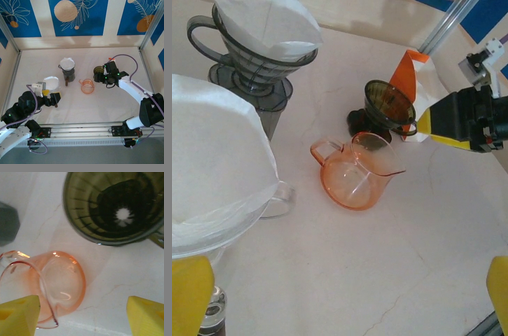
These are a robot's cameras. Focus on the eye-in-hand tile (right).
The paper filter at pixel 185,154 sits 12 centimetres from the gripper's fingertips.
